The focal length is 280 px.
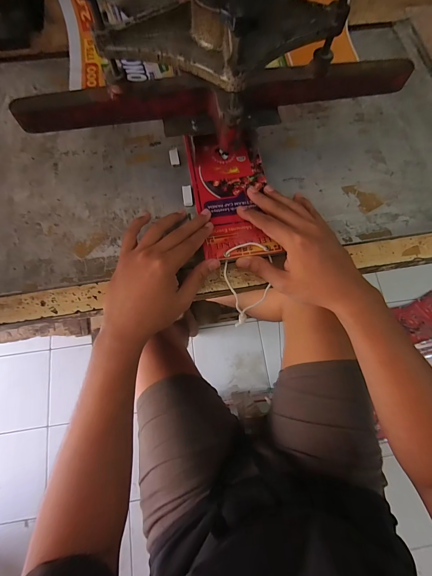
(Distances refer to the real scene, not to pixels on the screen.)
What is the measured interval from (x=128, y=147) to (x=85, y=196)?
100 millimetres

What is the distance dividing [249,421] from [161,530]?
0.820 feet

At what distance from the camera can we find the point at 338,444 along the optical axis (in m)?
0.452

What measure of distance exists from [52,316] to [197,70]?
0.316 metres

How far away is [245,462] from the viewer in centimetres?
45.9

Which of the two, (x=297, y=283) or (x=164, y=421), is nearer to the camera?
(x=297, y=283)

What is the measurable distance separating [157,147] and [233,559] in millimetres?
531

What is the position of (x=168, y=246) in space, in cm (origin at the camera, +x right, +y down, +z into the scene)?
(-5.4, -4.7, 31.1)

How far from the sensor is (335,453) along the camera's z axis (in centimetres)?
45.2

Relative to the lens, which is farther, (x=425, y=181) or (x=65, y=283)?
(x=425, y=181)

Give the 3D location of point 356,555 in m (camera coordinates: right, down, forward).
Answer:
(0.149, 0.283, 0.292)

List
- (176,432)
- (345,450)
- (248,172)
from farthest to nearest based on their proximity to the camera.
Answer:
1. (176,432)
2. (345,450)
3. (248,172)

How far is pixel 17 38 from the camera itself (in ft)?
1.502

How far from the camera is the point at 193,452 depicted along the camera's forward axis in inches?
18.92

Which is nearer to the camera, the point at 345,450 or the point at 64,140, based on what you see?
the point at 64,140

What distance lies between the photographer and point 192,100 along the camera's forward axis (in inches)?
13.59

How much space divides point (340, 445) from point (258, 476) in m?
0.145

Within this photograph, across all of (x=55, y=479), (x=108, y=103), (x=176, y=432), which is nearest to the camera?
(x=55, y=479)

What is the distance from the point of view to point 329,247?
1.027 ft

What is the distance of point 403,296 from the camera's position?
4.390 feet

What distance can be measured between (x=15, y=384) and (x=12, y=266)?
1.084 m

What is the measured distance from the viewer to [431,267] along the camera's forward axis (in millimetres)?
1350

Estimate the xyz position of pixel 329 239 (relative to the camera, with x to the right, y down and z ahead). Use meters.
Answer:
(0.132, -0.056, 0.320)
